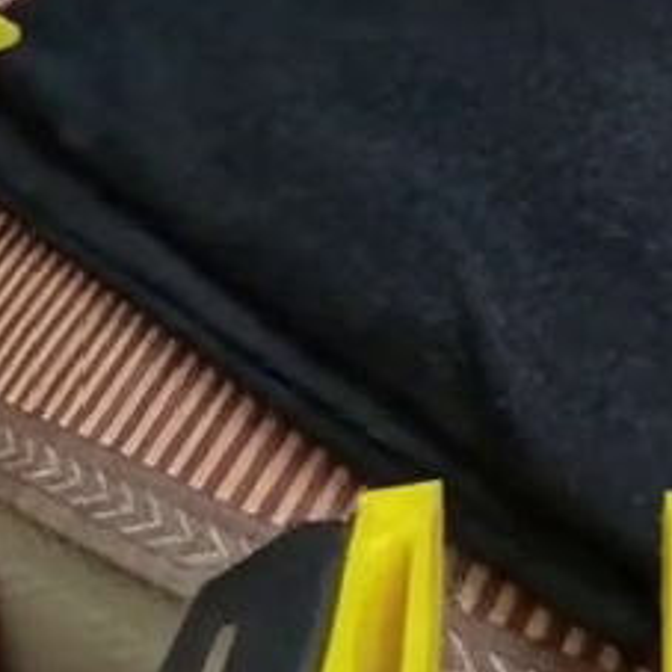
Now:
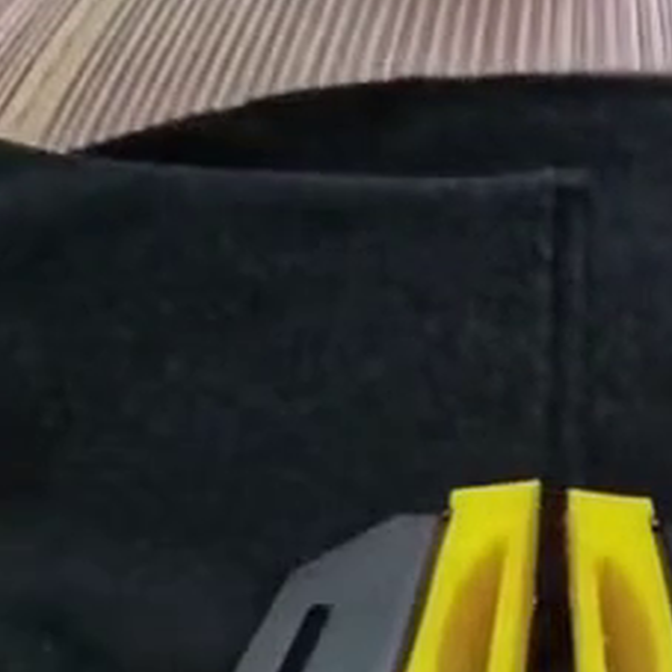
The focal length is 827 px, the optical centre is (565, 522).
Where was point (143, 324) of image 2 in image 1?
[220, 122]
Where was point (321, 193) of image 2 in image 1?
[421, 60]
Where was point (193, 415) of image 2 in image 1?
[223, 211]
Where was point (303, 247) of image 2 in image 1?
[383, 100]
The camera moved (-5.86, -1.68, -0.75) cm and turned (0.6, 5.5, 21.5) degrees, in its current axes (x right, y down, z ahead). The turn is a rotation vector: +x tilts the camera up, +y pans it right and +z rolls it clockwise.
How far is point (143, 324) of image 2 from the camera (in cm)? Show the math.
Match in image 1: (220, 122)
Lens distortion: too large to triangulate
Depth by eye ≈ 30.8 cm
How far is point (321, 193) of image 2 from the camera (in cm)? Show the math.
Match in image 1: (421, 60)
Lens distortion: too large to triangulate
Depth by eye ≈ 32.4 cm
